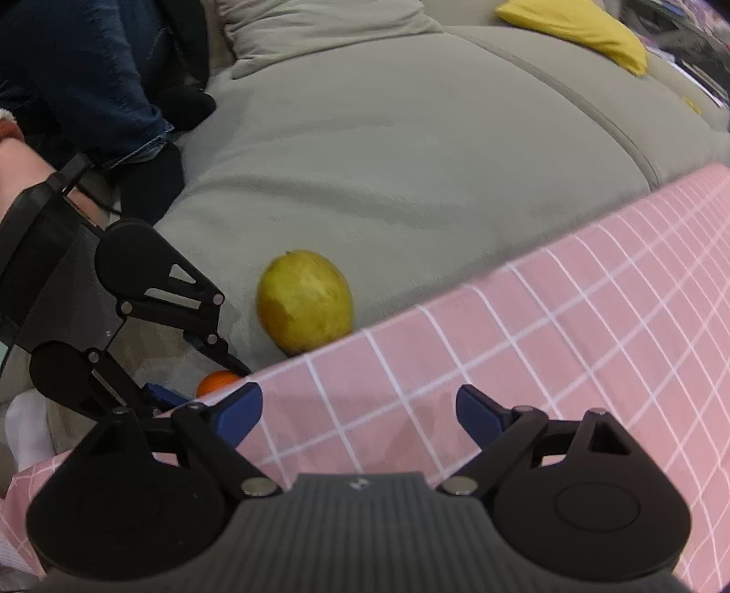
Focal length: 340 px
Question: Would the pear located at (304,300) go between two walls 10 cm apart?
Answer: Yes

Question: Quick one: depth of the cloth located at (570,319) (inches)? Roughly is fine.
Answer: 8 in

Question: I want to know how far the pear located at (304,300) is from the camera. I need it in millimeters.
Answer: 203 mm

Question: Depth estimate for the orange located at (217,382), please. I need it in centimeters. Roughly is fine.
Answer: 20 cm

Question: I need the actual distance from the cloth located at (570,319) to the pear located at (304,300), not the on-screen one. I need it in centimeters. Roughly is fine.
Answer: 18 cm

